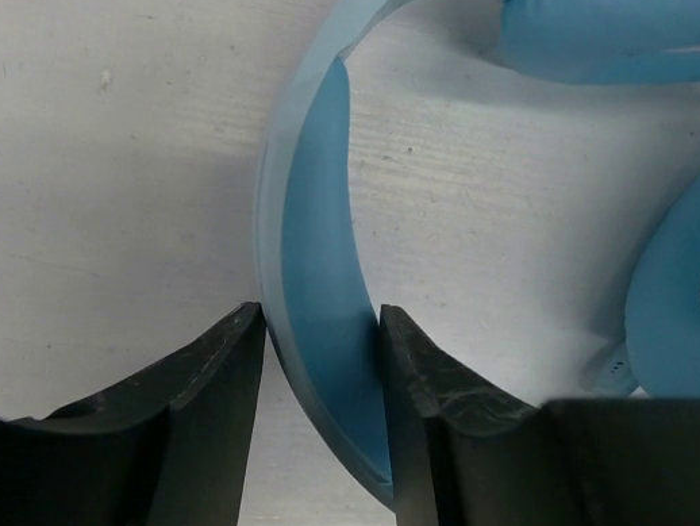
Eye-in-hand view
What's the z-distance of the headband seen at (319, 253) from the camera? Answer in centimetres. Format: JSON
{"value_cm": 13.1}

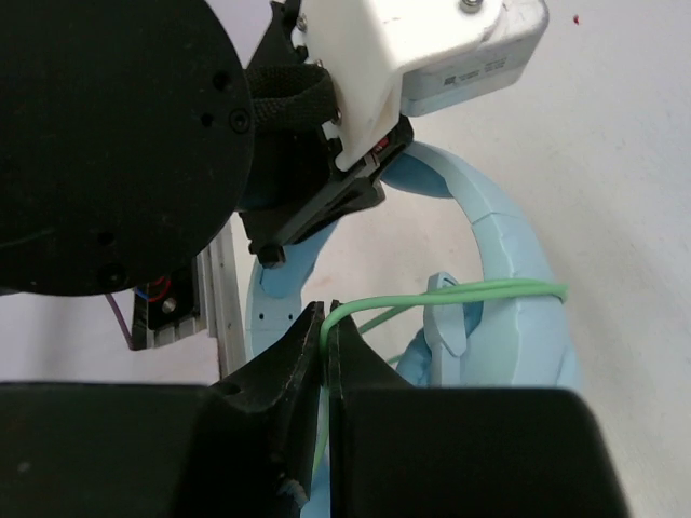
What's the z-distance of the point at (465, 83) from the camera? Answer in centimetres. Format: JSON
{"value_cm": 12.1}

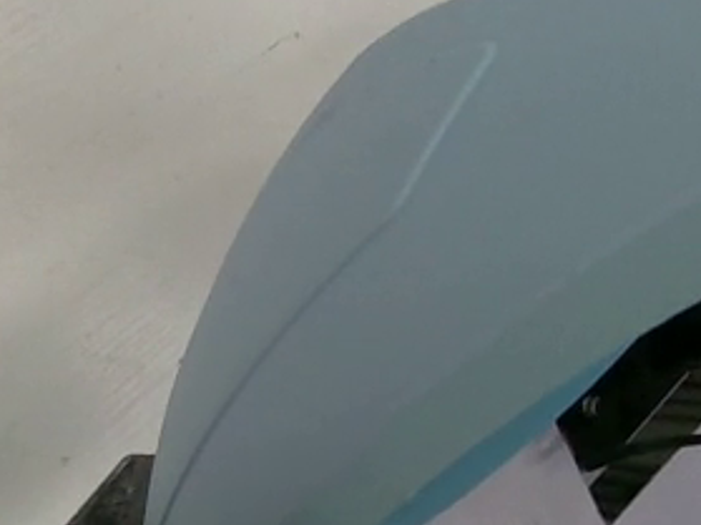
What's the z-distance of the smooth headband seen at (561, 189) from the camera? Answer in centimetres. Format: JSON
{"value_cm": 6.5}

